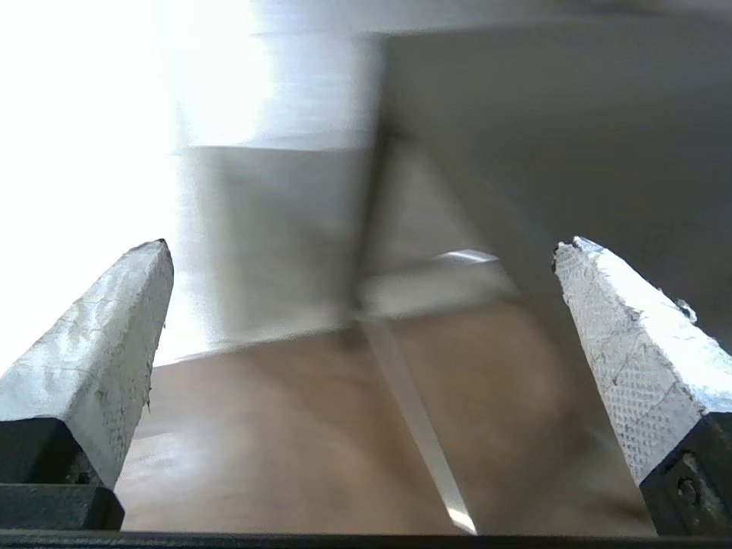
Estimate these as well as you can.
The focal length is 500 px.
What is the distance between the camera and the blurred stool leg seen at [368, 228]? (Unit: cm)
71.2 centimeters.
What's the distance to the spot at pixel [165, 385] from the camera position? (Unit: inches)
31.6 inches.
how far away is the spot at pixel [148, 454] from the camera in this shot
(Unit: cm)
72.4 centimeters.
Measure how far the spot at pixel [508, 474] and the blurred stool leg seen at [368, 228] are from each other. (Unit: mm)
446 millimeters.
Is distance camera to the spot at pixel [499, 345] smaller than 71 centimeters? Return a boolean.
False
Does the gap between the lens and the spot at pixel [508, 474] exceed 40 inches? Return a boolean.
False
